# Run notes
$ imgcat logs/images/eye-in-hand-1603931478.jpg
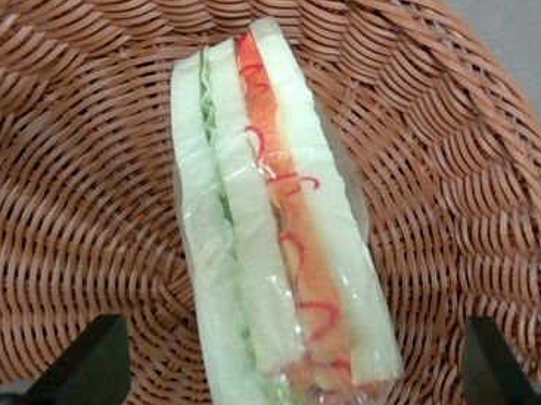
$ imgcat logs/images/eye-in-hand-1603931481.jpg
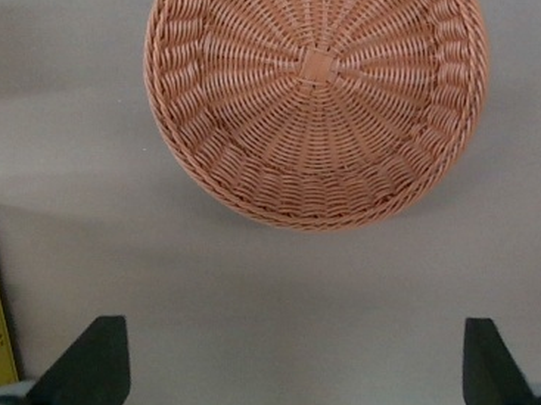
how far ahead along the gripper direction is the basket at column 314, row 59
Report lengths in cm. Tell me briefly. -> Something like 38.0 cm.
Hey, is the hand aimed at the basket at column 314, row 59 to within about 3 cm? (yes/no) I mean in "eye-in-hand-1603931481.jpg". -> No.
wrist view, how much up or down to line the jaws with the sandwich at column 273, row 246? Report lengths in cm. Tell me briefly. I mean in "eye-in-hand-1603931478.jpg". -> About 2.5 cm up.
